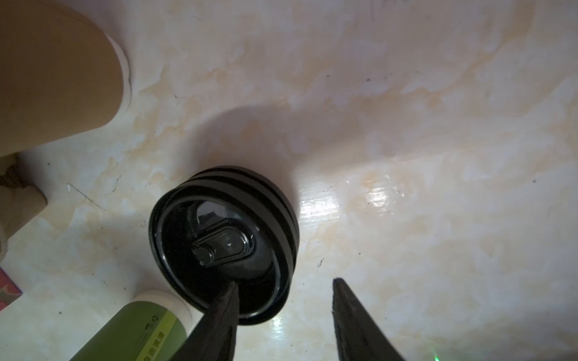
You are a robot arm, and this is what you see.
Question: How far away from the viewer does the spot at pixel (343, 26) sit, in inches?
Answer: Depth: 4.9 inches.

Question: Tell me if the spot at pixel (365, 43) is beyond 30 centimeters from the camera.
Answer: No.

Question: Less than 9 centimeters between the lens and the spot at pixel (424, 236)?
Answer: No.

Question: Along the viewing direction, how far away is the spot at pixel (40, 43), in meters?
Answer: About 0.086 meters.

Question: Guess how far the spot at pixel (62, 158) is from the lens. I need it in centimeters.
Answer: That's 16.4 centimeters.

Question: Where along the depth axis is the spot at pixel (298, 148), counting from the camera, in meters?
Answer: I'd estimate 0.149 meters.

